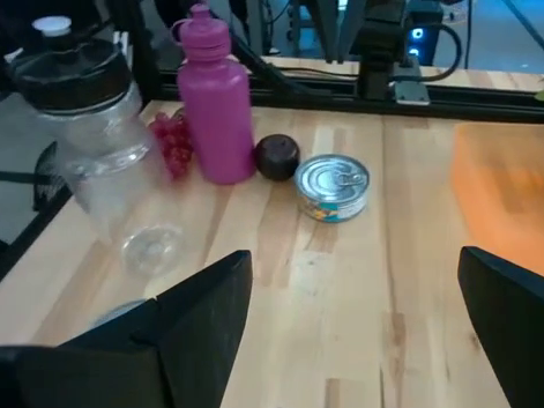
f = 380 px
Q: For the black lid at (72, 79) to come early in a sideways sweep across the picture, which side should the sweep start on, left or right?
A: Left.
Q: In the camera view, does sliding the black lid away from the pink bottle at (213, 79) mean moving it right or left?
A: Left.
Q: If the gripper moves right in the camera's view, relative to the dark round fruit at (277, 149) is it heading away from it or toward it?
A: Away from it.
